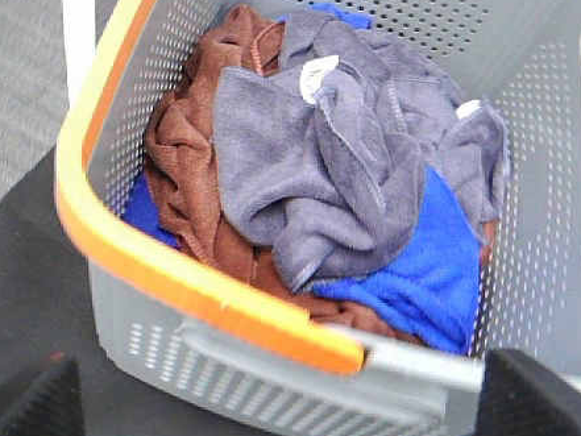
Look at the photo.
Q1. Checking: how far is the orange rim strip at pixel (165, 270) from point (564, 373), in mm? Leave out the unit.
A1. 199

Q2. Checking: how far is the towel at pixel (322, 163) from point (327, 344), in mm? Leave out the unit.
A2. 171

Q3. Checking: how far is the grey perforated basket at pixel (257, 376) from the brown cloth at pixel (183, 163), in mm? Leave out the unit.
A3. 157

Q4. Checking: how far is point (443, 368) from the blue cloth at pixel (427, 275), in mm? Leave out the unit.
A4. 167

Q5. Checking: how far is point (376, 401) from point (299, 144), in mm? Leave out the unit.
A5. 178

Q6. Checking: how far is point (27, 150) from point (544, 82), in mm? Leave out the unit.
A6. 1085

